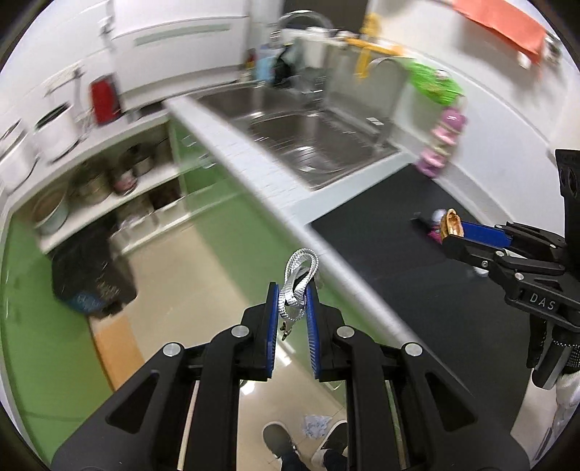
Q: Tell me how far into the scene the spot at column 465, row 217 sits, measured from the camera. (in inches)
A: The spot at column 465, row 217 sits 18.2 inches from the camera.
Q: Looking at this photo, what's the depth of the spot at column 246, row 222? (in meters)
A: The spot at column 246, row 222 sits 0.545 meters from the camera.
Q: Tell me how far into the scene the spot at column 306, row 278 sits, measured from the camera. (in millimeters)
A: The distance between the lens and the spot at column 306, row 278 is 127 millimeters.
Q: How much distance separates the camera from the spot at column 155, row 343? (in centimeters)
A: The spot at column 155, row 343 lies at roughly 88.3 centimeters from the camera.
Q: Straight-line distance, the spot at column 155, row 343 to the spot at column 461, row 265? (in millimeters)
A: distance from the spot at column 155, row 343 to the spot at column 461, row 265 is roughly 1258 millimeters
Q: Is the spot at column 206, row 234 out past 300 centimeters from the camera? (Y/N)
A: N
